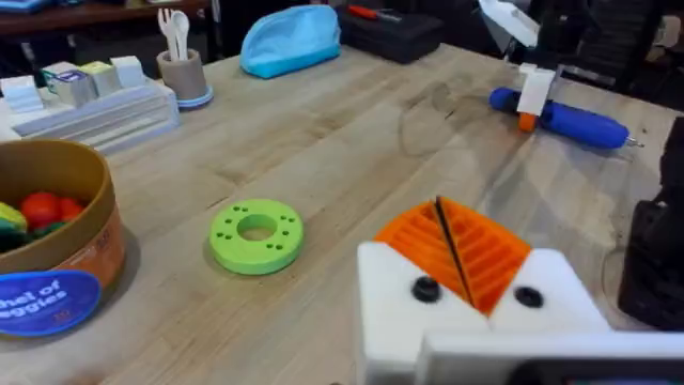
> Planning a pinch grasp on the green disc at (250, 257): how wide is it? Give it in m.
0.085
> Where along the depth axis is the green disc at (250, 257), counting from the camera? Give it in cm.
34.4
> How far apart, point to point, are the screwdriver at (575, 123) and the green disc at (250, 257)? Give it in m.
0.517
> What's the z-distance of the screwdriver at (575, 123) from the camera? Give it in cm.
57.9
